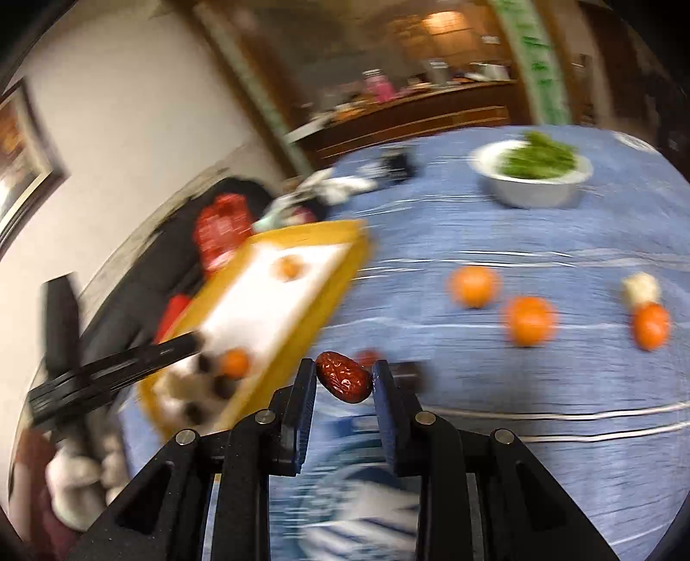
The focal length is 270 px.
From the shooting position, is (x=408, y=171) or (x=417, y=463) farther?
(x=408, y=171)

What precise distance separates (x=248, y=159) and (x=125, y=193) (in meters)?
0.884

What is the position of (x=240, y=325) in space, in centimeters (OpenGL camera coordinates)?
(-13.4, -3.6, -33.4)

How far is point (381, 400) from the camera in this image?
0.307ft

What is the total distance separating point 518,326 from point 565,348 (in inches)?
1.82

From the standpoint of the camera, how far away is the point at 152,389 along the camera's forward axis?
291 mm

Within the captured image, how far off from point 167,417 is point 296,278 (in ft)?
0.830

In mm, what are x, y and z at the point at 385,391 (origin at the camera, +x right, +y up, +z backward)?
(16, -35, -93)

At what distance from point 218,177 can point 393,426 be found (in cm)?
159.9

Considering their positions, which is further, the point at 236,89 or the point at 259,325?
the point at 236,89

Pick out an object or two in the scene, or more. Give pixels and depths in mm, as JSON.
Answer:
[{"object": "date", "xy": [344, 376], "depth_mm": 113}, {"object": "cloth", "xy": [518, 410], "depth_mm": 128}]

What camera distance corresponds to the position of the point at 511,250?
21.5 centimetres

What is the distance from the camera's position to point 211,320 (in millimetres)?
378

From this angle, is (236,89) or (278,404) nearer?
(278,404)

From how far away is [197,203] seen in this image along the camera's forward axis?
48.23 inches

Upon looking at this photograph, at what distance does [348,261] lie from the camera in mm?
277

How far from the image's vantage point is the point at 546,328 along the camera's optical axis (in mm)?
133

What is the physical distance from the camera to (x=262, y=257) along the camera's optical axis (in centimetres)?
43.8
